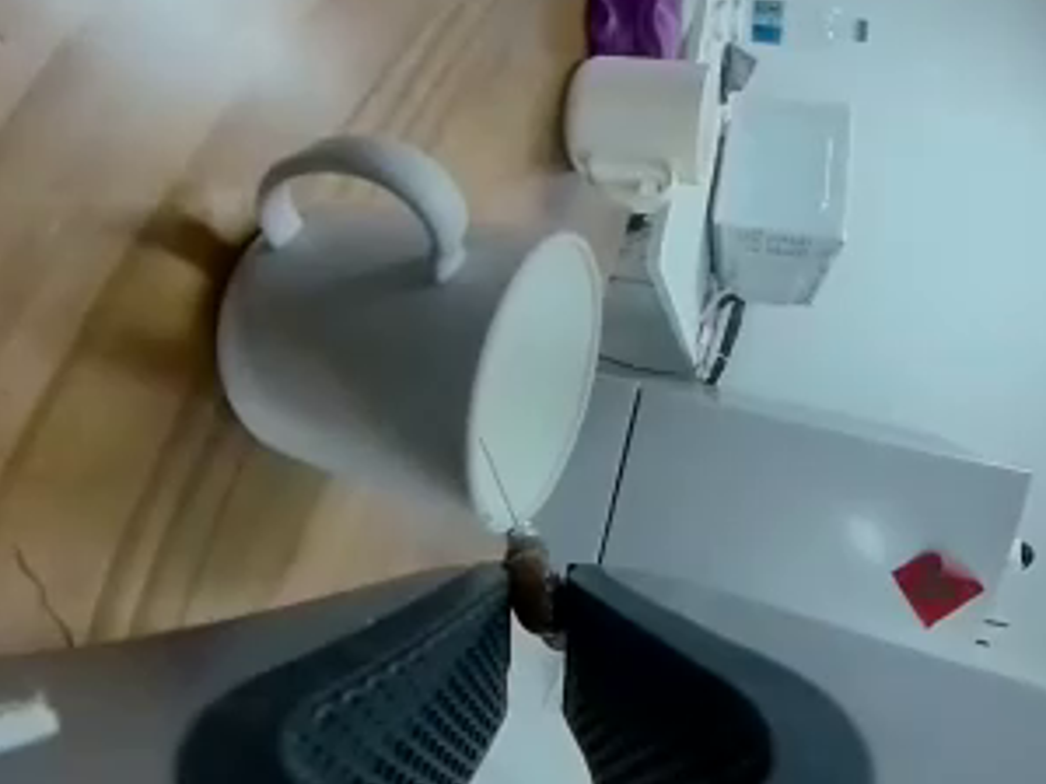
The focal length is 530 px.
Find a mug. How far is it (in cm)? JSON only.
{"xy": [638, 117], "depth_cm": 31.5}
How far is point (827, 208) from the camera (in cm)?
87.3
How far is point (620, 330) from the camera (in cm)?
165.5
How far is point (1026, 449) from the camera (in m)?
1.144
